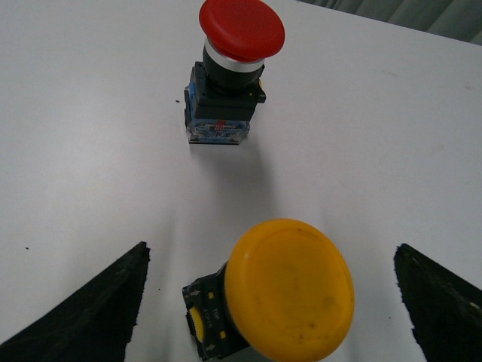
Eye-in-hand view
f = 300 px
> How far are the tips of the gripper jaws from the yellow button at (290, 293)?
2.4cm from the fingertips.
